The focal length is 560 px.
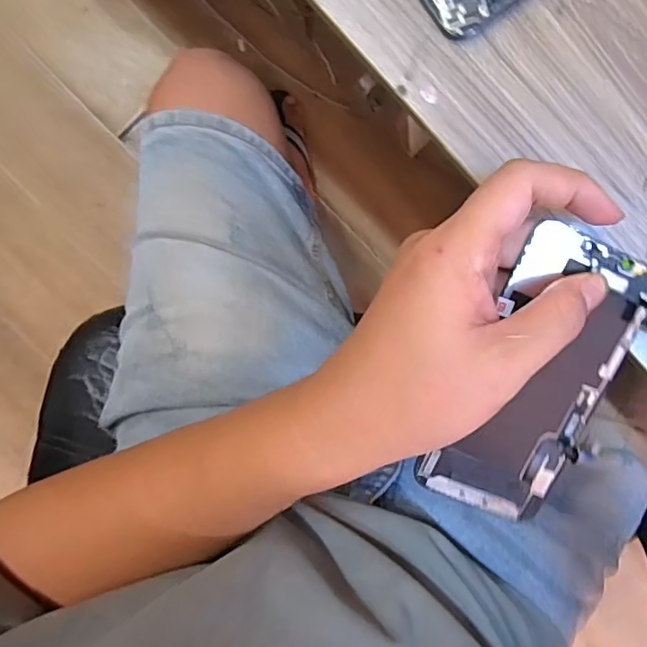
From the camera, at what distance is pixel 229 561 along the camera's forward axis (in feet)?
0.959

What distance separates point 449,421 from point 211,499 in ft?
0.381

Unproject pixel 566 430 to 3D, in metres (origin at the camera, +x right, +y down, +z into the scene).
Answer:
(0.121, 0.053, 0.262)

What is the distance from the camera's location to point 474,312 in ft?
0.709

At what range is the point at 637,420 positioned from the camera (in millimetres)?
414

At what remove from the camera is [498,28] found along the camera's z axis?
0.259m

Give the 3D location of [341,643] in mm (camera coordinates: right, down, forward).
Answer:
(13, 153, 286)

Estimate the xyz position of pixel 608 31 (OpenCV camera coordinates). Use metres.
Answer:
(0.144, -0.148, 0.248)

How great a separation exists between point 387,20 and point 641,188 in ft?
0.509

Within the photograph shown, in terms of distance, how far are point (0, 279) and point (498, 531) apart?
1.042m

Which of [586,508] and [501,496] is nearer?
[501,496]

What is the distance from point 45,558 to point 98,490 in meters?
0.037

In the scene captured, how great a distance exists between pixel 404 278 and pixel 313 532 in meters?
0.184

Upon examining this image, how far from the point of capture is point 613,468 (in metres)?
0.407

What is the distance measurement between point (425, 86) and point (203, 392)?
0.909ft

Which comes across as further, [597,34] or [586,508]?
[586,508]

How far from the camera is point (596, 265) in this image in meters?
0.236

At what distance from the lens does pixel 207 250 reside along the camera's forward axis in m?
0.468

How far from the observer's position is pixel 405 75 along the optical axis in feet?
0.887

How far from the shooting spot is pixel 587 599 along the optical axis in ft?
1.414
